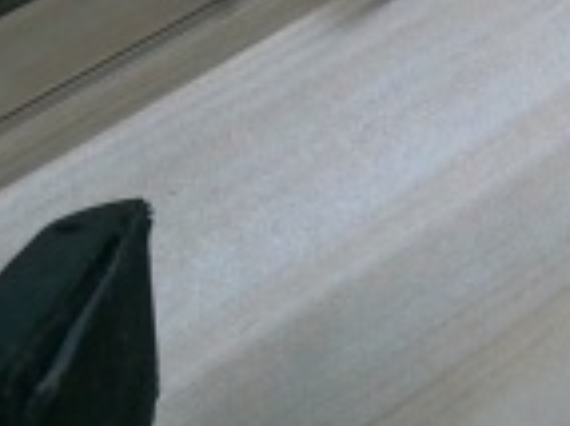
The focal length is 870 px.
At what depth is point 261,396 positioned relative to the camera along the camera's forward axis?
0.435 feet

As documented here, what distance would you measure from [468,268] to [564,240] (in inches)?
0.67

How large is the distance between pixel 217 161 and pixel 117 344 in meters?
0.065

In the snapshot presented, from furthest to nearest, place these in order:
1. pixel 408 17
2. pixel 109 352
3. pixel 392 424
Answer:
pixel 408 17 > pixel 392 424 > pixel 109 352

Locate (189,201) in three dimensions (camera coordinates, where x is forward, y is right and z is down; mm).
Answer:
(143, -15, -2)

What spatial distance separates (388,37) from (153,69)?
4.2 cm

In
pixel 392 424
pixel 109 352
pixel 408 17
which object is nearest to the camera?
pixel 109 352

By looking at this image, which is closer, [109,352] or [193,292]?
[109,352]

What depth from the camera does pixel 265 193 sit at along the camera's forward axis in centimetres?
14.4

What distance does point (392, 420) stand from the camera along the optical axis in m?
0.131

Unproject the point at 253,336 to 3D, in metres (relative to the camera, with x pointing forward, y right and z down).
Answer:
(0.136, -0.005, 0.019)

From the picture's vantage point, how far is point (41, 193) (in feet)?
0.474

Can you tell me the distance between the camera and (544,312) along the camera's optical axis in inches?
5.35

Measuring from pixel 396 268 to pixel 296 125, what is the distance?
0.030 metres

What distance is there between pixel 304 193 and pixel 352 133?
0.53 inches

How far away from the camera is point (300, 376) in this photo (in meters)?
0.134

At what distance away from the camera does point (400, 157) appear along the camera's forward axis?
145 millimetres

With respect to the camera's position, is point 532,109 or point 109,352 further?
point 532,109

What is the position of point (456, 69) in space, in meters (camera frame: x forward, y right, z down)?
(0.150, 0.031, -0.025)

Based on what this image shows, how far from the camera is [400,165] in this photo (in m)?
0.145

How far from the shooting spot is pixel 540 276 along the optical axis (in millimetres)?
138

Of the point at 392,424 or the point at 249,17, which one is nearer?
the point at 392,424

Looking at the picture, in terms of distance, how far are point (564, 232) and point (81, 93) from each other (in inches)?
3.33
